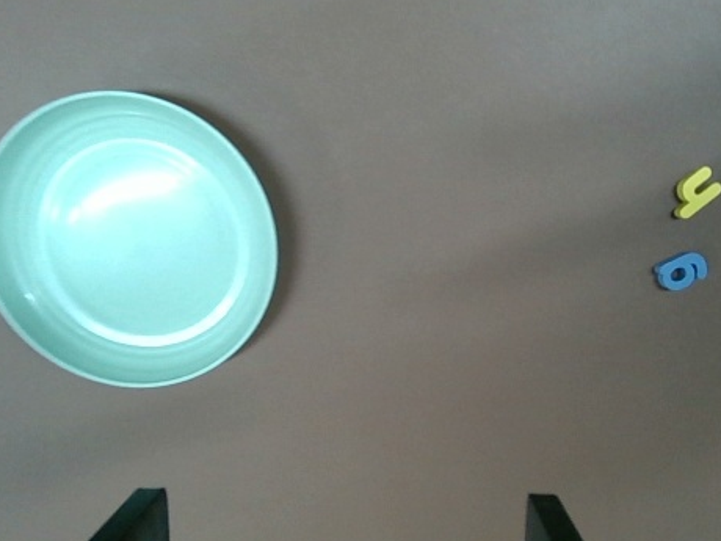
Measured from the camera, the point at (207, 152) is 0.41 m away.
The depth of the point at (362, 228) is 0.43 m.
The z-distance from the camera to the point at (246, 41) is 0.40 m.
